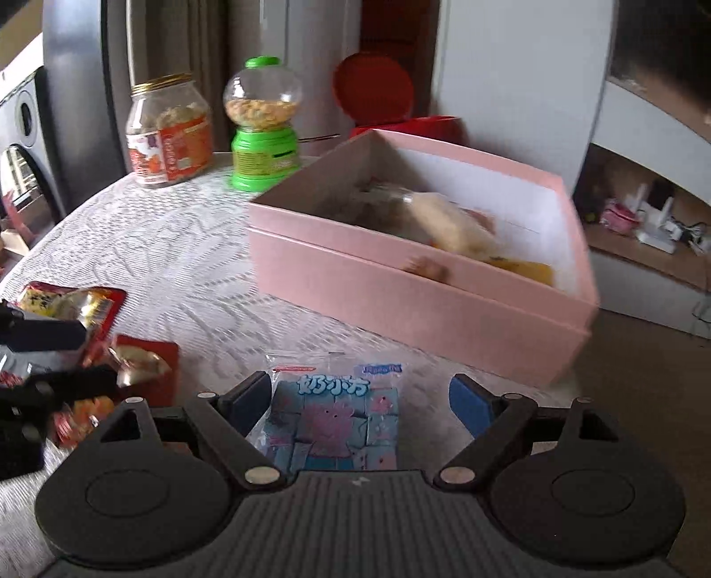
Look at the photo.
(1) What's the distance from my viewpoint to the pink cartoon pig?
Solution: I'd estimate 12.4 centimetres.
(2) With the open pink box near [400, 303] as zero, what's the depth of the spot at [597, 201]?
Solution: Approximately 74.6 centimetres.
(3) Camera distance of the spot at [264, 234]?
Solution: Close to 18.4 centimetres.
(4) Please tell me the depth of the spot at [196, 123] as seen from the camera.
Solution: 33.5 centimetres from the camera.
